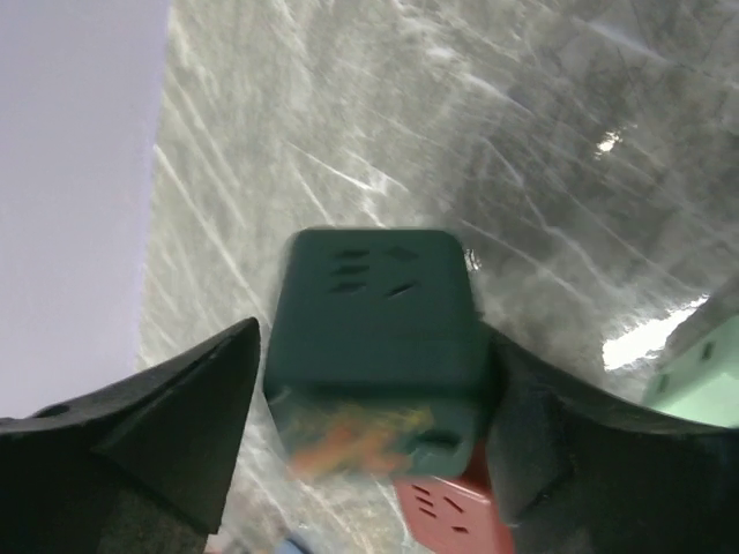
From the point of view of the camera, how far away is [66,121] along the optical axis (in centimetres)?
23.0

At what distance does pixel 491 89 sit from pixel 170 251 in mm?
298

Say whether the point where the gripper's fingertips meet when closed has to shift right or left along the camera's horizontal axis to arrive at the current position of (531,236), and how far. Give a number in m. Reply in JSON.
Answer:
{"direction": "right", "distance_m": 0.059}

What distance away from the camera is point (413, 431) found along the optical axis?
0.351 ft

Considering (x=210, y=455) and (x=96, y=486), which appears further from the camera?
(x=210, y=455)

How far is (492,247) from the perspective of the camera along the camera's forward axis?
0.558 ft

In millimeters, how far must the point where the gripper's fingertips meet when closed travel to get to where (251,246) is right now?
153

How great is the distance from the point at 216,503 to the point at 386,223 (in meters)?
0.125

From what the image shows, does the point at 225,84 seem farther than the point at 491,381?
Yes

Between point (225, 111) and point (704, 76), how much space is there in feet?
0.668

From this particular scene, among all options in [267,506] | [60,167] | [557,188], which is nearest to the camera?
[557,188]

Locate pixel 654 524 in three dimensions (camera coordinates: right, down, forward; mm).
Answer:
(32, 29, 53)

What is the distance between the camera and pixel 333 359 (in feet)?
0.344

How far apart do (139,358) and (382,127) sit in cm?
53.6

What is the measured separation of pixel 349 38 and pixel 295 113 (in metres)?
0.047

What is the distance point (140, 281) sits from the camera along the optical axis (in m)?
0.427

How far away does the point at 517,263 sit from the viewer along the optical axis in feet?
0.547

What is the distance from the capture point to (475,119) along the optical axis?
5.96 inches

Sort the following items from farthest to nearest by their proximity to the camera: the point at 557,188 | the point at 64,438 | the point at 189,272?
the point at 189,272 → the point at 557,188 → the point at 64,438

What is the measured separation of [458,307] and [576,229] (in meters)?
0.059

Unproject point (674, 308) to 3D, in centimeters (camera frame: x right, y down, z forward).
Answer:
(9.2, 1.1, 13.9)

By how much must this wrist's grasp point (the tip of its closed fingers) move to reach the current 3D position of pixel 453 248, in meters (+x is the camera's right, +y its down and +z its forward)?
(0.027, -0.026, -0.018)

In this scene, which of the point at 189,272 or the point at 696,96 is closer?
the point at 696,96

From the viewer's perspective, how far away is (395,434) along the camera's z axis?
0.108 m

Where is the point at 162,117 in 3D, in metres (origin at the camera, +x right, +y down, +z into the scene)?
(-0.131, -0.096, 0.273)

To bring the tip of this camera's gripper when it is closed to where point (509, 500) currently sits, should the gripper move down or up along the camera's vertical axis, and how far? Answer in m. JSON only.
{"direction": "down", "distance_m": 0.033}

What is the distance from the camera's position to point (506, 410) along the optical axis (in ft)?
0.343
